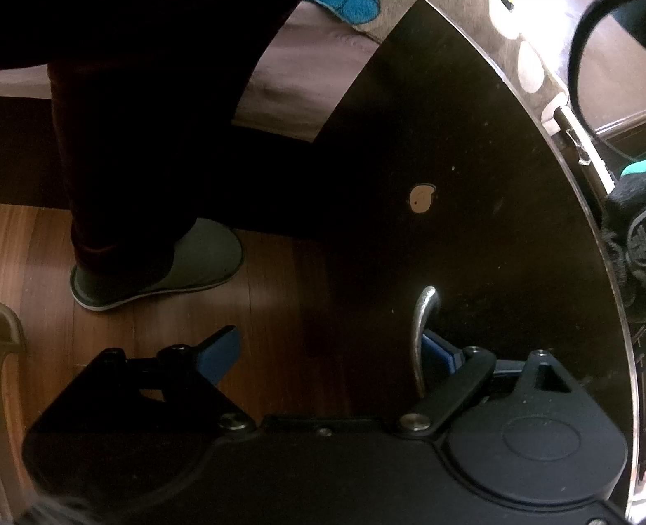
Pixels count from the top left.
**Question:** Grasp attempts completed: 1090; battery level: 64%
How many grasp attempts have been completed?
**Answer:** 1090 grasp attempts have been completed.

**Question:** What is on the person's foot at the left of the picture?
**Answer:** A slipper

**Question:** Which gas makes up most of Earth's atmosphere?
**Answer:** Nitrogen

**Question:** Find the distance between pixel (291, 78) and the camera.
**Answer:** 242 mm

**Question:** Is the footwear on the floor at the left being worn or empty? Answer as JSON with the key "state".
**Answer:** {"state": "worn"}

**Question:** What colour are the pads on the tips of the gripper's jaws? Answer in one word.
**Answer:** Blue

